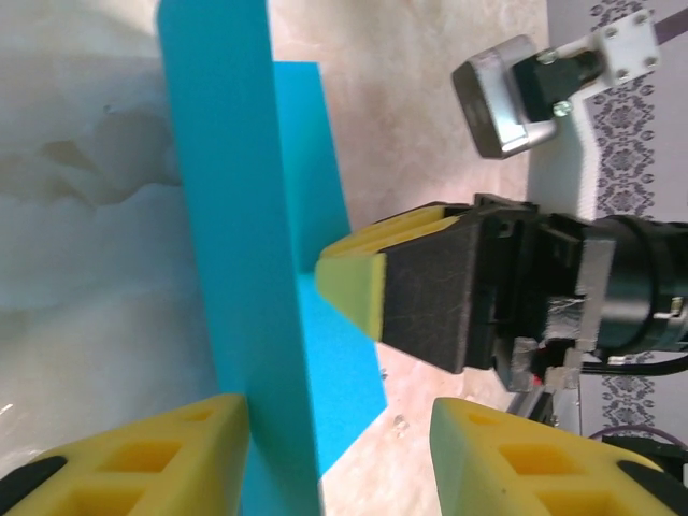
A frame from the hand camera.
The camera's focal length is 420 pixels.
the point at column 489, row 496 distance from viewpoint ... 6.1 centimetres
the point at column 361, row 168 camera range ... 22.9 centimetres
the point at column 119, row 201 camera depth ... 13.1 centimetres
camera range to the point at column 564, row 61 ... 13.8 centimetres
the point at column 463, row 426 distance from lens ... 7.5 centimetres
measured distance the point at column 361, row 168 to the point at column 463, row 426 ... 17.4 centimetres
the point at column 77, row 223 z-depth ... 12.2 centimetres
